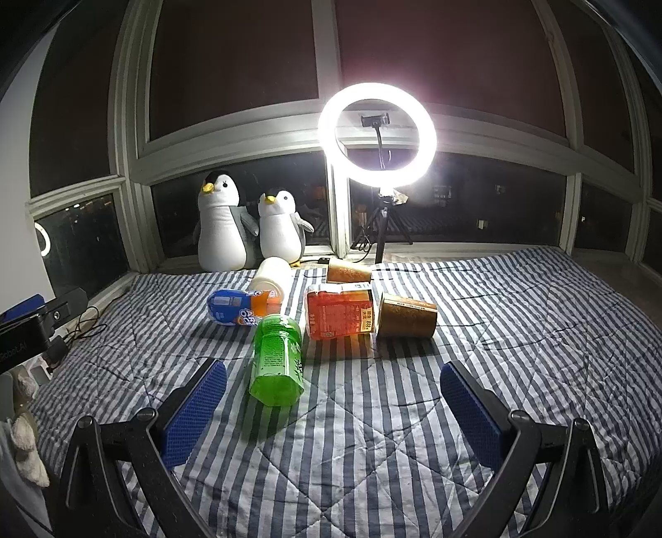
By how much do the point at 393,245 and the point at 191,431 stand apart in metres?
0.758

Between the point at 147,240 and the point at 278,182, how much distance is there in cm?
54.8

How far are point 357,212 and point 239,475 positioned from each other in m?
0.695

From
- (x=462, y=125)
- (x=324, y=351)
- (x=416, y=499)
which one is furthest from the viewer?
(x=462, y=125)

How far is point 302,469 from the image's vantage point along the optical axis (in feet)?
0.680

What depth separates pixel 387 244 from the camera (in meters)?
0.776

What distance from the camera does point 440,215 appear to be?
736 millimetres

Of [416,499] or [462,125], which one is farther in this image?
[462,125]

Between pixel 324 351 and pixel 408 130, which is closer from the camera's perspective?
pixel 324 351

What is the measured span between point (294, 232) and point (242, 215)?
0.158m

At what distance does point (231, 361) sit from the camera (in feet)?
1.181

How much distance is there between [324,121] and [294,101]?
0.180m

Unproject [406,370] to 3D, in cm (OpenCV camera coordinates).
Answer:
(10.0, 11.4, 32.6)

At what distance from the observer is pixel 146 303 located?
1.759 ft

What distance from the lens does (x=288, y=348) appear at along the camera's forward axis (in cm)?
30.5

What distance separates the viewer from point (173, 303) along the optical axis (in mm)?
534

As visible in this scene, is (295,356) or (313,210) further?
(313,210)

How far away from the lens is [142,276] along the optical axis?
677 mm

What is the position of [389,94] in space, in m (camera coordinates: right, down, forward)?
(0.112, -0.380, 0.393)

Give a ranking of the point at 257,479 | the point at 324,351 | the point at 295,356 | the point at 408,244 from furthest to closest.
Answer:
the point at 408,244 > the point at 324,351 > the point at 295,356 > the point at 257,479

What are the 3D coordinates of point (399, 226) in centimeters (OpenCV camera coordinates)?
(20.9, -18.7, 76.0)

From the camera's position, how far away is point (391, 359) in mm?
349

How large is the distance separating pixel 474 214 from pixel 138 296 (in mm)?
1065
